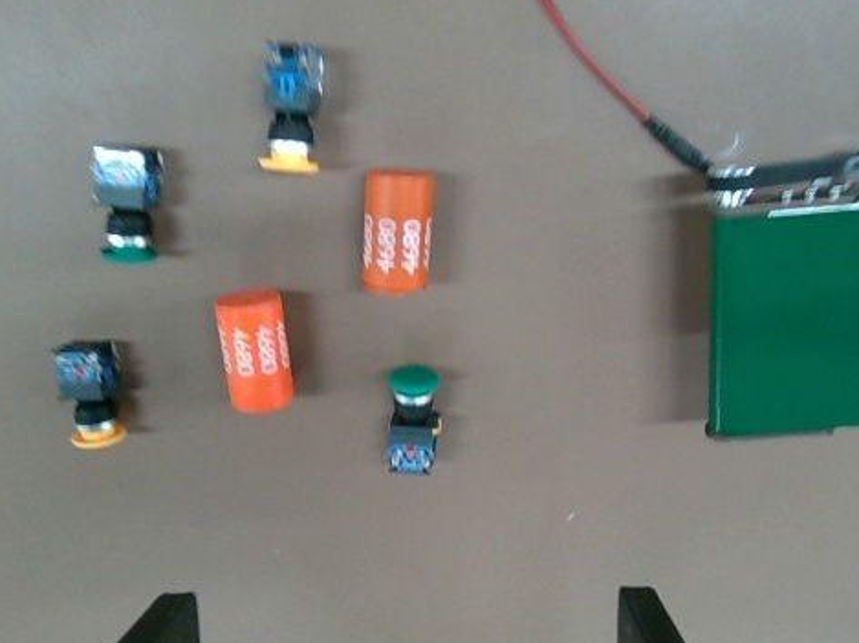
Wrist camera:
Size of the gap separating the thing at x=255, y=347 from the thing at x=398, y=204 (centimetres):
6.2 centimetres
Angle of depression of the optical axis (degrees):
71°
